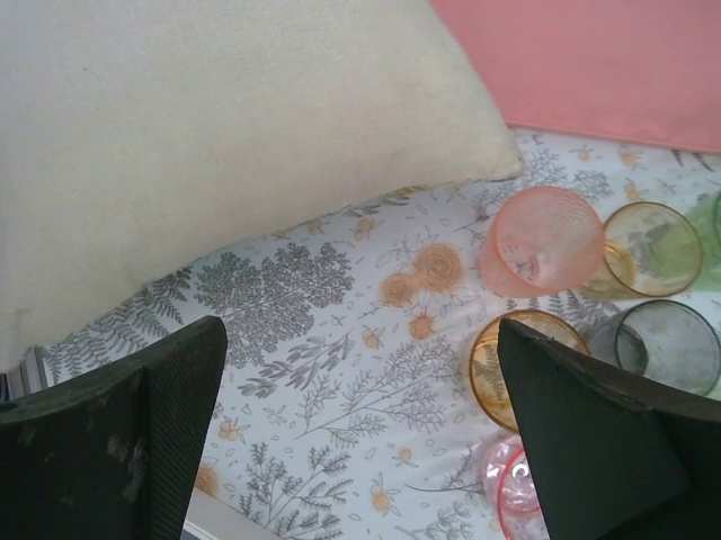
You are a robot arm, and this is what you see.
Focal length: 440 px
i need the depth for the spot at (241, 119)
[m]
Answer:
I'd say 0.290m.
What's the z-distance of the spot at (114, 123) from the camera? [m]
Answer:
About 0.289m.
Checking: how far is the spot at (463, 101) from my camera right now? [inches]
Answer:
Somewhere near 12.6in.
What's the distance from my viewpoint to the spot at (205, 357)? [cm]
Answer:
About 12.9cm from the camera.
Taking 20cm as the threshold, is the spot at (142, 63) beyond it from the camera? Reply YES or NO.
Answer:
YES
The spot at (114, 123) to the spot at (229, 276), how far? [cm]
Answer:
About 16.3cm apart.
